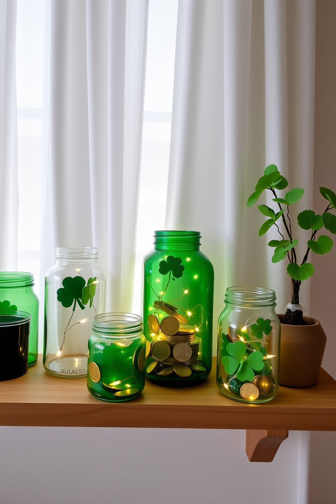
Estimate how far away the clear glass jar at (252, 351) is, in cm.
66.2
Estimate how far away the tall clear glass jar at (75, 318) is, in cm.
76.6
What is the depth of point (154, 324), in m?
0.708
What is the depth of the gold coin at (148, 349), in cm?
71.8
